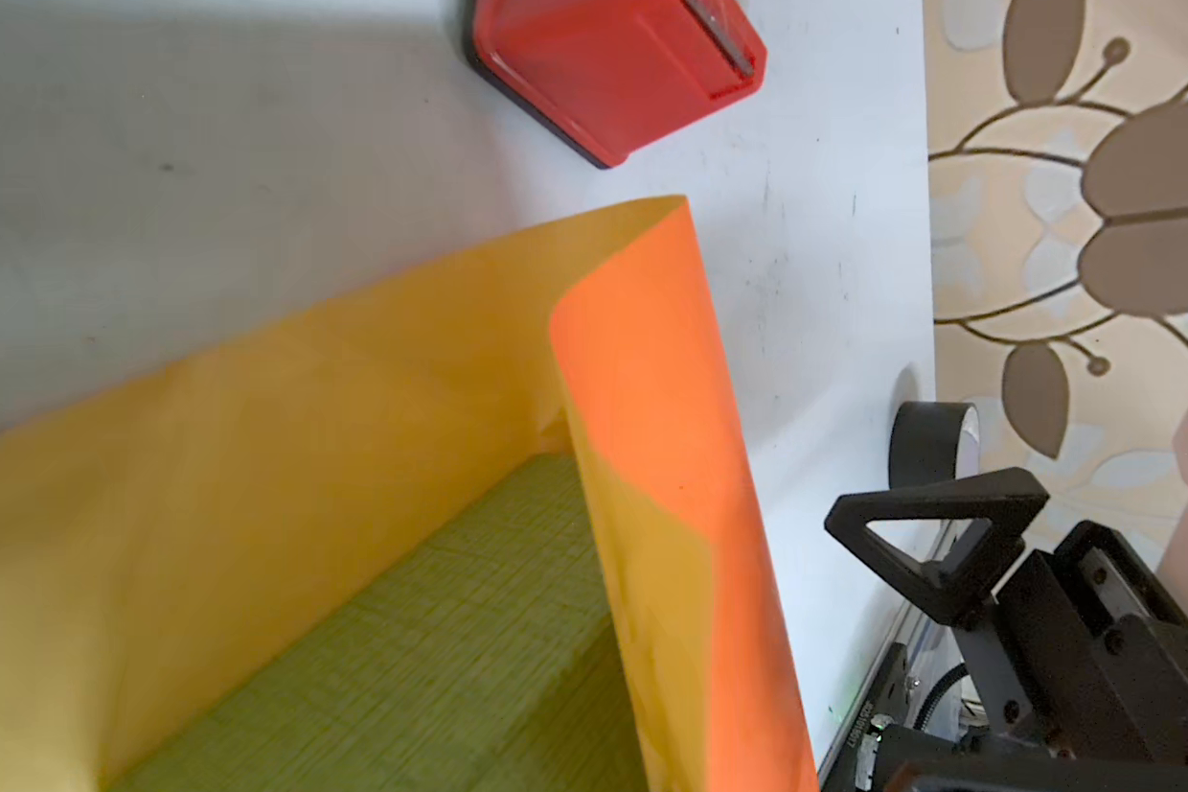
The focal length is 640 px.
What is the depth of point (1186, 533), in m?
0.195
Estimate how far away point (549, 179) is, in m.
0.200
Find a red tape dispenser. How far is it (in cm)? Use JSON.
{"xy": [612, 36], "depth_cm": 15.9}
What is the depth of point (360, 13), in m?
0.150
